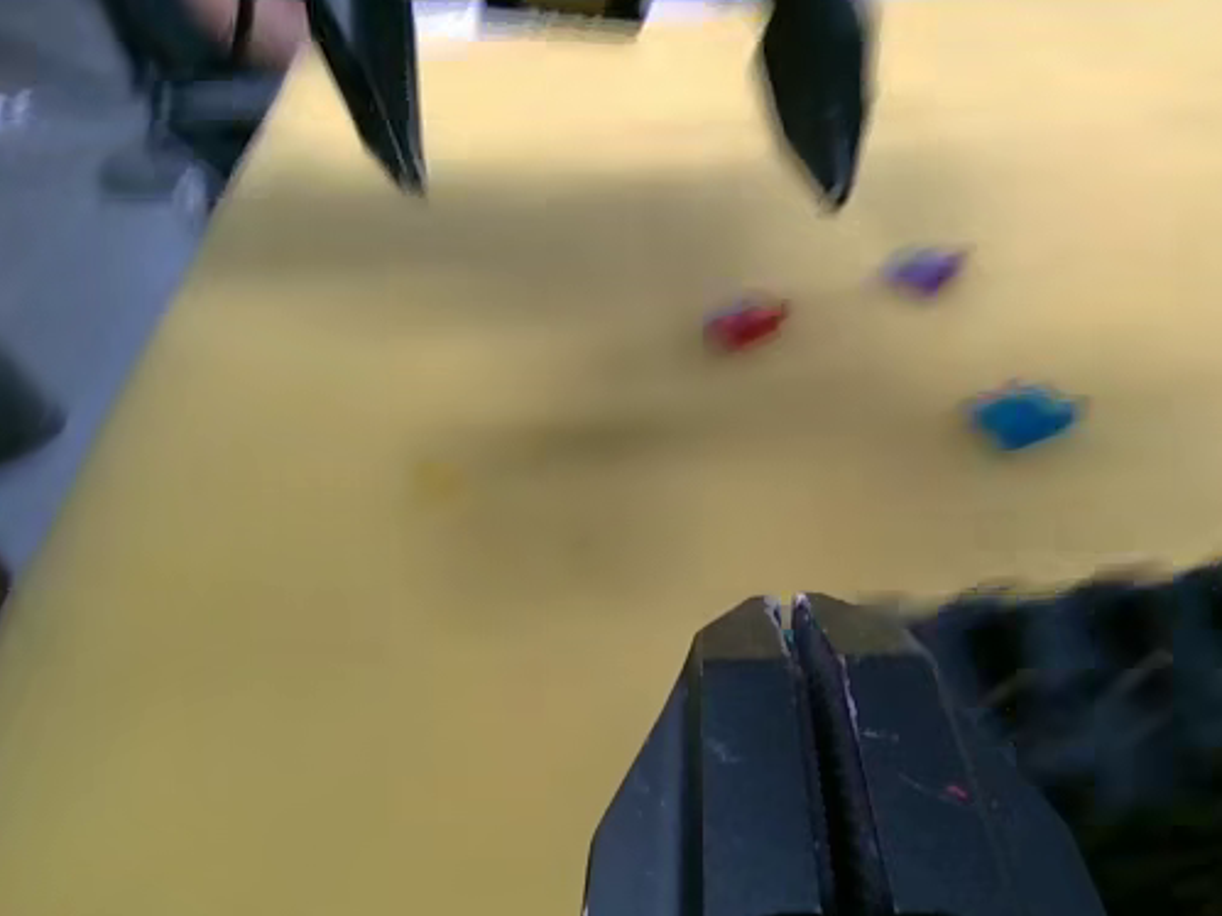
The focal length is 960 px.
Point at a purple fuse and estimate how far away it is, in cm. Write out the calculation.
Location: (922, 270)
Opposite edges: (882, 274), (961, 274)
Size in pixels = 961 - 882 = 79 px
Physical size: about 2.1 cm
Depth = focal length * physical size / size in pixels = 960 * 2.1 / 79 = 25.5 cm
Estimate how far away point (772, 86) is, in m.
0.201
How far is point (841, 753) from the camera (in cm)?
6.8
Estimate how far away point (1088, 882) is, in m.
0.062
